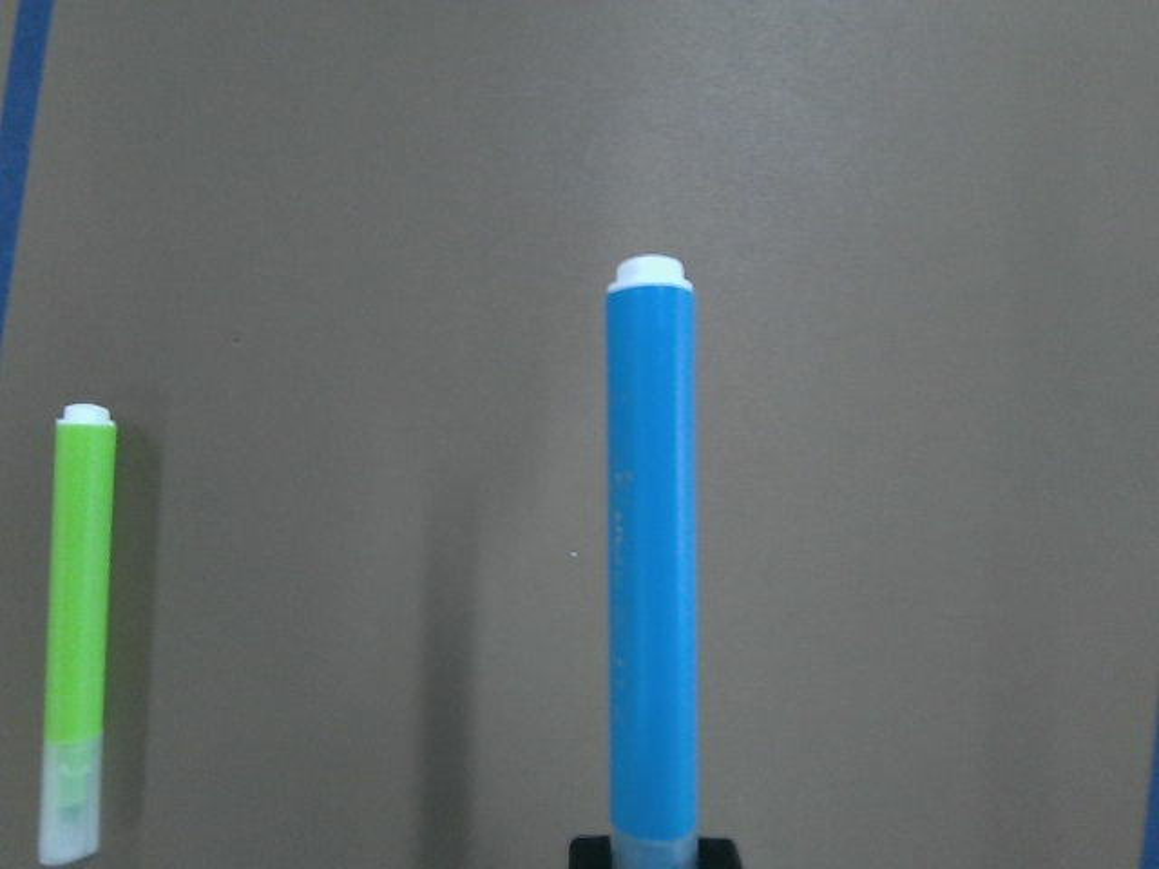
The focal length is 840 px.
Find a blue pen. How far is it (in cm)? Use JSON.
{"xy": [649, 297], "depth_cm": 13.5}
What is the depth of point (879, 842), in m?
0.273
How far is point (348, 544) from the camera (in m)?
0.259
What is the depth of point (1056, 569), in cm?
28.1
